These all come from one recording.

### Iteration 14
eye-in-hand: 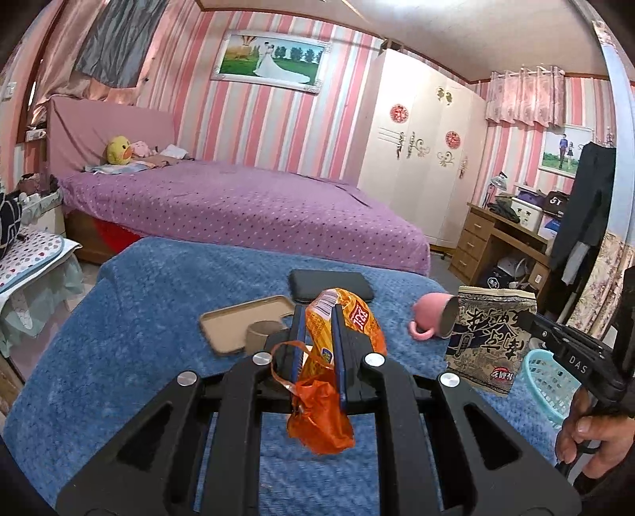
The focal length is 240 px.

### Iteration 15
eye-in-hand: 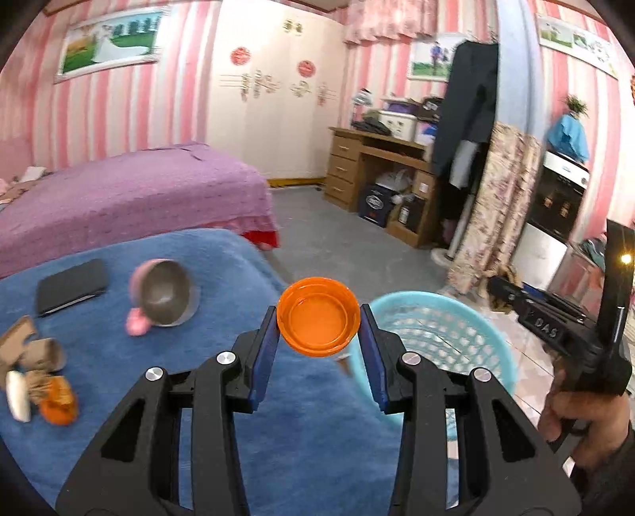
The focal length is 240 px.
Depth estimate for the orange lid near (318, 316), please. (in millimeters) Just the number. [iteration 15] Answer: 117
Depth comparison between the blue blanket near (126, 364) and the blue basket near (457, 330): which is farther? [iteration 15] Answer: blue basket

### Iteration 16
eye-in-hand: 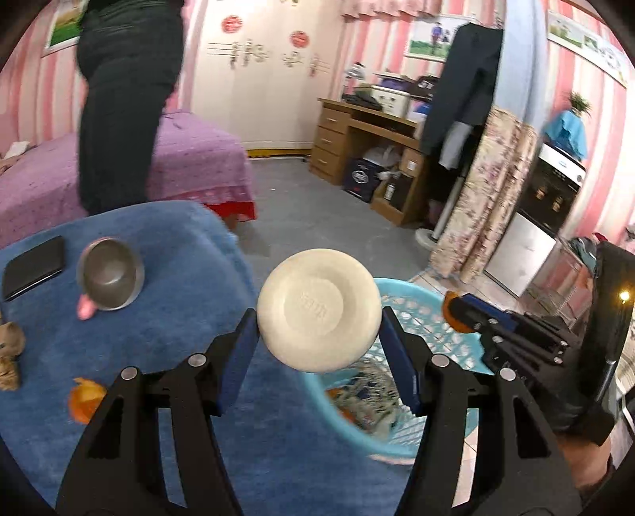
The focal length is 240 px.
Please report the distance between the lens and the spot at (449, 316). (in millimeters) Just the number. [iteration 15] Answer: 356
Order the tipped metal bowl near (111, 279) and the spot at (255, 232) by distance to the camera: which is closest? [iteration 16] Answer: tipped metal bowl near (111, 279)
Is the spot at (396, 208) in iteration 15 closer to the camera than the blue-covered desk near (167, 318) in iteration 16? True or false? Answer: false
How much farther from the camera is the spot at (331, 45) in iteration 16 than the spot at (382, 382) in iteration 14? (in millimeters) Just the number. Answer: 1969
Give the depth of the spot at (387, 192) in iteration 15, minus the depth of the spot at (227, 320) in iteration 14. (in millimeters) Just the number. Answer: 1570
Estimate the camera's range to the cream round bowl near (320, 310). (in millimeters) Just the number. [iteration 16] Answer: 103
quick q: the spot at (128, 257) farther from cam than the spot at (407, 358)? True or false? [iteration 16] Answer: true
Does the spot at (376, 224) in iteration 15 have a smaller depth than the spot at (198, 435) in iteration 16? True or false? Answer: false
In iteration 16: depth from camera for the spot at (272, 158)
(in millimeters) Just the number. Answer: 2479
